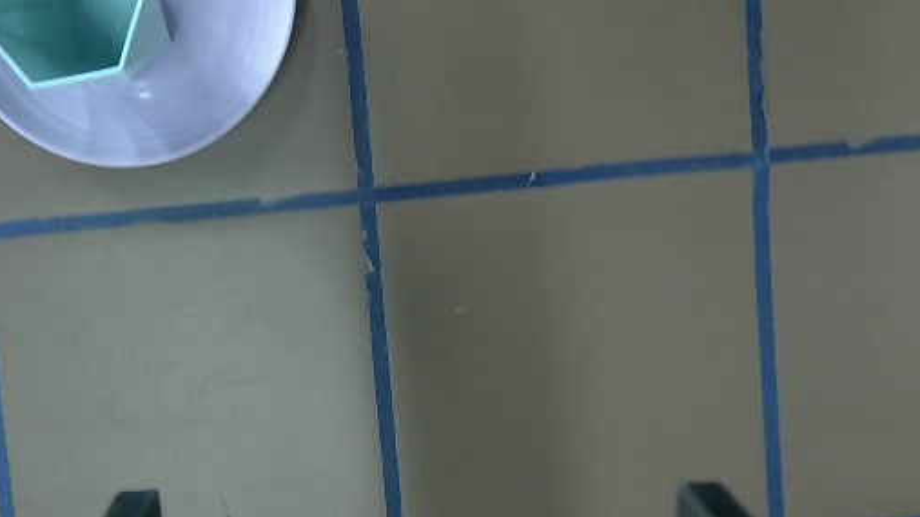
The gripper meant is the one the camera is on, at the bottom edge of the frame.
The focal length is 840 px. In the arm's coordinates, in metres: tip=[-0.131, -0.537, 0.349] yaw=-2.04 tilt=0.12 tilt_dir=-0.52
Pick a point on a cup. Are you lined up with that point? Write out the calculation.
Cup: pixel (60, 4)
Spot straight below the gripper: (371, 299)
Gap right in the picture ≈ -0.174 m
Gap up in the picture ≈ 0.177 m
Picture right, in the arm's axes = (cos(yaw), sin(yaw)) = (cos(-2.04), sin(-2.04)) = (-0.452, -0.892)
Picture up, in the arm's axes = (-sin(yaw), cos(yaw)) = (0.892, -0.452)
Move = gap right · picture right + gap up · picture up = -0.174 · (-0.452, -0.892) + 0.177 · (0.892, -0.452) = (0.237, 0.075) m
Goal = tip + move = (-0.131, -0.537) + (0.237, 0.075) = (0.106, -0.462) m
Distance to move = √(0.237² + 0.075²) = 0.249 m
Lined up (within 0.02 m)? 0.249 ≥ 0.02, so no
